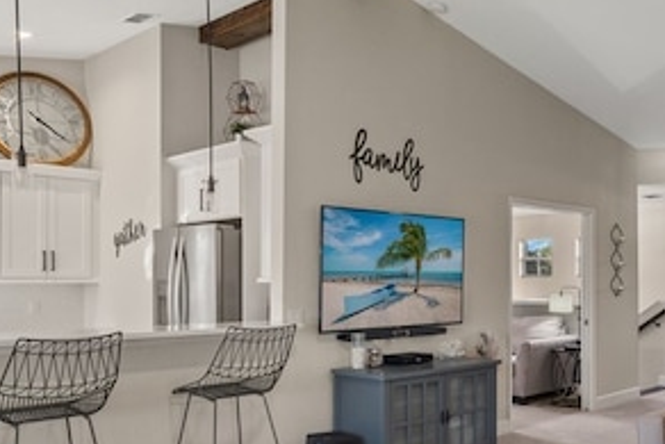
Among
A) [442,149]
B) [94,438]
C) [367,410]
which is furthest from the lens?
[442,149]

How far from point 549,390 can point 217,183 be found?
171 inches

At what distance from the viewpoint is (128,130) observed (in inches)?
254

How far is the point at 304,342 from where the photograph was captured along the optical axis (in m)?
4.92

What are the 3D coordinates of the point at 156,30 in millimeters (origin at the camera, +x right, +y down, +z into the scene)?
(-1287, -1415, 6105)

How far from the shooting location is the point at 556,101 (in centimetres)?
690

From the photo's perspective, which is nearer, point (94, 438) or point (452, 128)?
point (94, 438)

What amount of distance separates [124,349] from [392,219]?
6.86ft

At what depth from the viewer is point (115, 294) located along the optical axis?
21.4ft

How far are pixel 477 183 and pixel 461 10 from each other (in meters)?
1.32

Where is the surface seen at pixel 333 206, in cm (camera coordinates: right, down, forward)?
(2, -10, 510)

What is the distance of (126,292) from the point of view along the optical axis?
6.39 m

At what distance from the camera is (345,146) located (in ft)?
17.0

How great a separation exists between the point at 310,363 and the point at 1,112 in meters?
3.44

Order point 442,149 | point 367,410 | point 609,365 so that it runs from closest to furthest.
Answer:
point 367,410, point 442,149, point 609,365

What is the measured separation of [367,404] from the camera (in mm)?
4786

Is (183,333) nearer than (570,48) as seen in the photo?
Yes

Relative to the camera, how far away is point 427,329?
5633 mm

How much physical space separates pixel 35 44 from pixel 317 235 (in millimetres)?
2978

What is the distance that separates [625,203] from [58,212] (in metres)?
5.35

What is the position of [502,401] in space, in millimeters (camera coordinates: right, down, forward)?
(1398, 1478, 6108)

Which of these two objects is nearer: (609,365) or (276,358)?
(276,358)

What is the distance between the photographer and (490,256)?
6.17 meters
